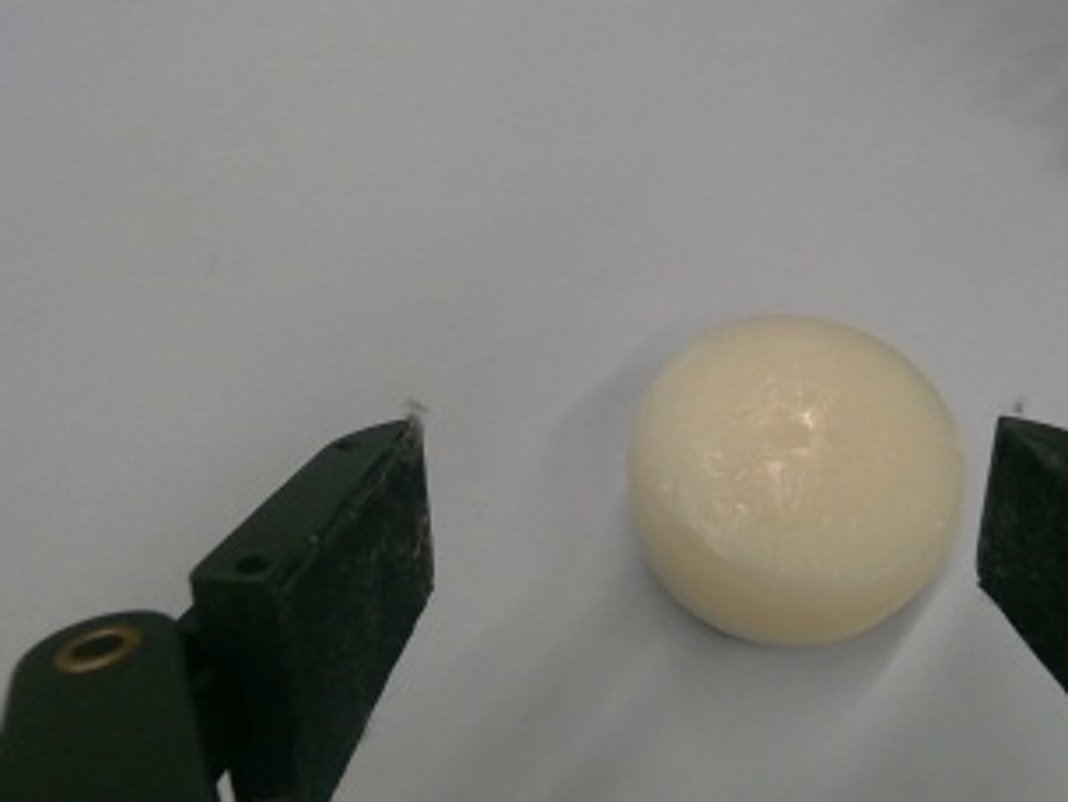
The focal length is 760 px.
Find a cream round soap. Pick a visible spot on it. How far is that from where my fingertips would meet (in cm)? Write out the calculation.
Where the fingertips would meet: at (691, 471), depth ≈ 11.4 cm
Cream round soap: at (793, 436), depth ≈ 14.4 cm
Ahead = object depth − fingertip depth = 14.4 − 11.4 = 3.0 cm
Right of the fingertips ≈ 2.2 cm
Down from the fingertips ≈ -0.5 cm
Total distance = √(ahead² + right² + down²) = √(3.0² + 2.2² + (-0.5)²) = 3.8 cm
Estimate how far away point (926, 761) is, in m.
0.149
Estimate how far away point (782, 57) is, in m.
0.259
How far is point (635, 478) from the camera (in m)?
0.148
